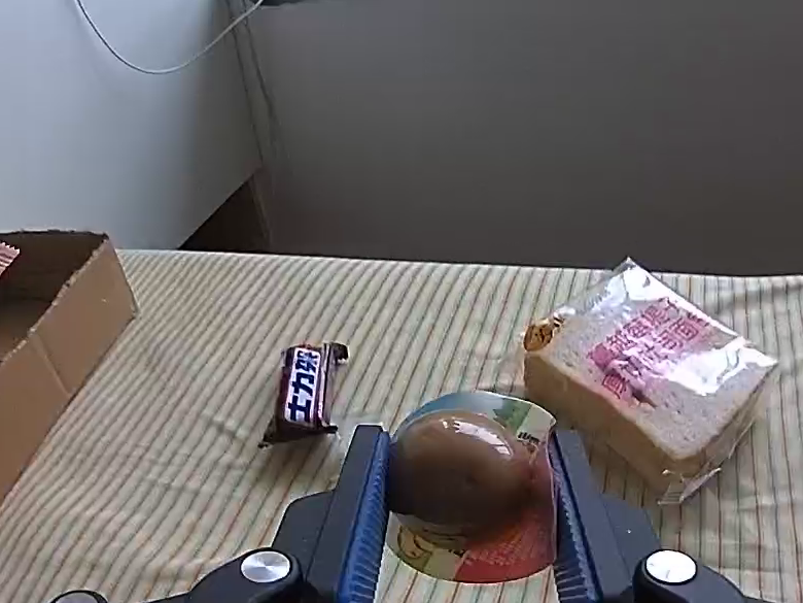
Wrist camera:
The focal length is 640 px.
To fit around the brown egg-shaped snack, the fingers should spread 1.0 inches.
The chocolate bar at (309, 366) sits 13.1 inches from the camera.
Of the brown egg-shaped snack and the cardboard box at (63, 301), the one with the larger depth is the cardboard box.
Taking depth into account, the cardboard box at (63, 301) and the brown egg-shaped snack at (457, 473) are 13.2 inches apart.
